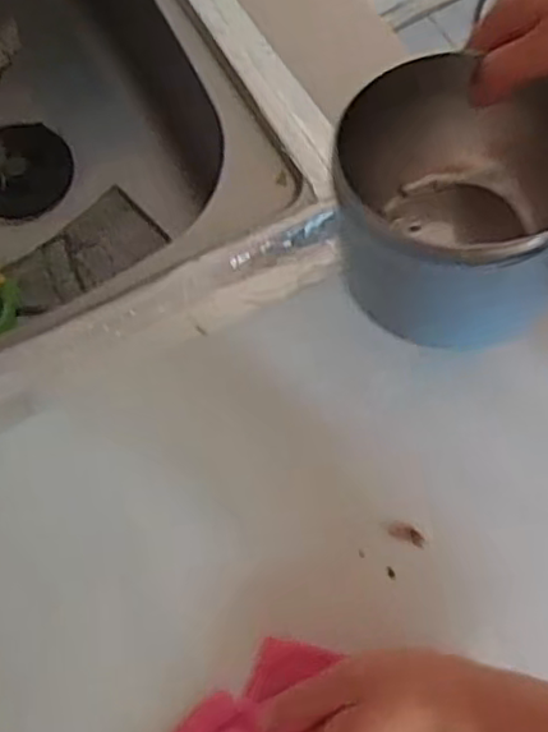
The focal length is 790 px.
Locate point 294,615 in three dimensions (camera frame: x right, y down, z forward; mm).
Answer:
(11, 140, 456)

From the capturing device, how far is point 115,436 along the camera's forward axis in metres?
0.479

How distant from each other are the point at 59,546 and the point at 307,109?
1.101 feet

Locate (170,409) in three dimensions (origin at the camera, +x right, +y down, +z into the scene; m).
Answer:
(-0.064, 0.026, 0.486)

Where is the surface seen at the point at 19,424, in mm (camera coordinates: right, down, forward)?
(-157, 36, 487)

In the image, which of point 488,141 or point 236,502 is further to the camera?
point 236,502

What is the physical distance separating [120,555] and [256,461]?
0.309 ft

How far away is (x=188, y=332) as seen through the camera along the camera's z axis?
1.658ft

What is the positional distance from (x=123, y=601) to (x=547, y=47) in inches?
14.60

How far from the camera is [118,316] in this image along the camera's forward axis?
1.664 ft

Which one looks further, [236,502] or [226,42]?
[226,42]

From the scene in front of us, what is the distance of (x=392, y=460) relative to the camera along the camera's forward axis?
47.8 cm

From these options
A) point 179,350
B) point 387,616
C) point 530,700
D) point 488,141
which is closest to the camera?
point 530,700

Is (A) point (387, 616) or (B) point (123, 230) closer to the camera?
(A) point (387, 616)

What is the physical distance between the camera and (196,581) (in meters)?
0.458

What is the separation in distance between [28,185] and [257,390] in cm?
39.8

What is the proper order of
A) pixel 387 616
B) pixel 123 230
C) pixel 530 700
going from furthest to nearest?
pixel 123 230 → pixel 387 616 → pixel 530 700

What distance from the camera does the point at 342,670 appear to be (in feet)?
1.320

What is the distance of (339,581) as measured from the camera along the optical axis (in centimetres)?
46.1

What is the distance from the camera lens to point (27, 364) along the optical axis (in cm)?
49.8

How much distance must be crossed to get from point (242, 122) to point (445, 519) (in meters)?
0.304

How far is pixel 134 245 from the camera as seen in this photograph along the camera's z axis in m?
0.734

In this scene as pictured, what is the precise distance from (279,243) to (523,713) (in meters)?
0.303
